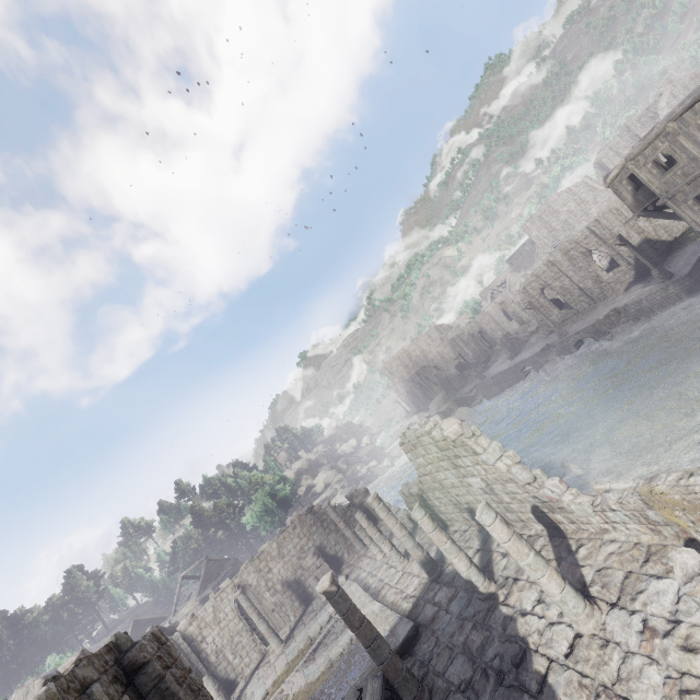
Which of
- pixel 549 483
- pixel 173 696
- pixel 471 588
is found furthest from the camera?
pixel 471 588

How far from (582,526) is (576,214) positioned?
54.3 metres

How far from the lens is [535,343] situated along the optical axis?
41531 millimetres

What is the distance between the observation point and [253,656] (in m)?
21.4

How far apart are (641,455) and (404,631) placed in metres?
13.3

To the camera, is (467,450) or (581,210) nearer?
(467,450)

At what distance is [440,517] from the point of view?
669 inches

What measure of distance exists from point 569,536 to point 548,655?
3458 mm

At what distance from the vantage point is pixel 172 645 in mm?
6910

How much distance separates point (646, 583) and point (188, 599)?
57.1m

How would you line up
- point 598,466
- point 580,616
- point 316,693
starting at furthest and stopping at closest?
point 598,466
point 316,693
point 580,616

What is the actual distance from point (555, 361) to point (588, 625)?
3201cm

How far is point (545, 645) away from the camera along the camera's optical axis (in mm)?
8219

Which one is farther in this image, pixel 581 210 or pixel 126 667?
pixel 581 210

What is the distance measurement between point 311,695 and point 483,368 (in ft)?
163

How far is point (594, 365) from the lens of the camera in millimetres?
28547

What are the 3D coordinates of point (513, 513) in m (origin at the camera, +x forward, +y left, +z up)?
(12.16, -5.68, -5.68)

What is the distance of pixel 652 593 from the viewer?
7379mm

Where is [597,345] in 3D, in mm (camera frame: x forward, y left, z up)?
(30891, -21865, 434)

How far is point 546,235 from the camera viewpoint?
183 ft

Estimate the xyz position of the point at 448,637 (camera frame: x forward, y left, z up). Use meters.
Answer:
(10.73, -3.03, -8.80)

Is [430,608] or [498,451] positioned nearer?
[498,451]

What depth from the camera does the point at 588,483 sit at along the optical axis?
17234 mm
